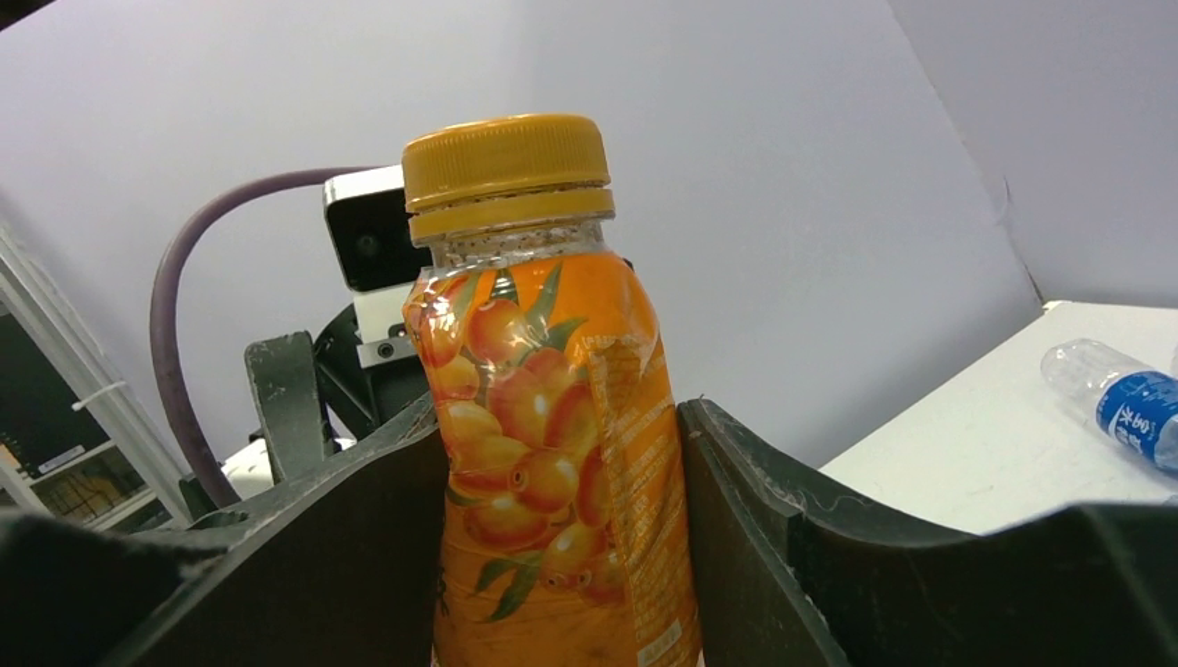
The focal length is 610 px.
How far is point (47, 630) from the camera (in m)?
0.036
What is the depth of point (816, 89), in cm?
74.3
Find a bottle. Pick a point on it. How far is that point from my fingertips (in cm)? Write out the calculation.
Where the fingertips would meet: pixel (572, 406), depth ~ 14.9 cm
Bottle: pixel (529, 313), depth ~ 9.8 cm
Ahead = object depth - fingertip depth = 9.8 - 14.9 = -5.1 cm
Right of the fingertips ~ -0.6 cm
Down from the fingertips ~ -2.1 cm
Distance = sqrt(ahead**2 + right**2 + down**2) = sqrt((-5.1)**2 + (-0.6)**2 + (-2.1)**2) = 5.5 cm
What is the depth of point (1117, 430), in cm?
49.4
